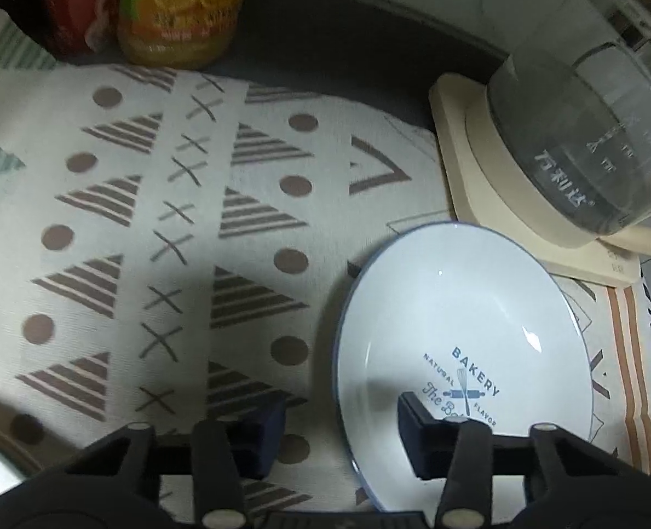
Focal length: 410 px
Is it the spot at pixel (297, 269) or the spot at pixel (341, 366) that's farther from the camera?
Answer: spot at pixel (297, 269)
Not the pixel distance, the real one: how far is the spot at pixel (359, 386) from the spot at pixel (297, 269) in millimeters? Digits only.
Answer: 67
Is the spot at pixel (87, 204) more distant from the camera than 340 mm? Return a boolean.
Answer: False
Checking: how far is the spot at pixel (223, 379) from my camera right now in millimeters? Digits only.
Answer: 175
